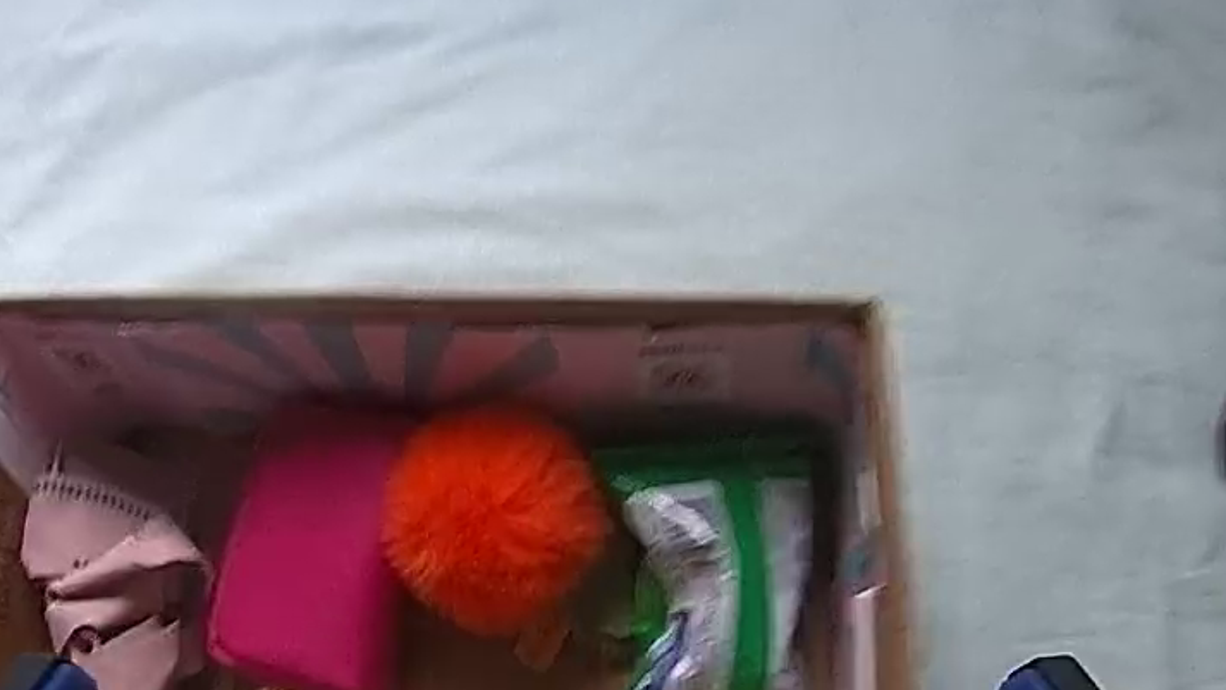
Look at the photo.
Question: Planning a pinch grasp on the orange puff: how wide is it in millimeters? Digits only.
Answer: 69

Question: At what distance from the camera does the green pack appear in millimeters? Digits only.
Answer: 320

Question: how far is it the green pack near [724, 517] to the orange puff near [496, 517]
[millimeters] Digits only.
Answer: 70

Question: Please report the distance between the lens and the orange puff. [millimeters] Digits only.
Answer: 321

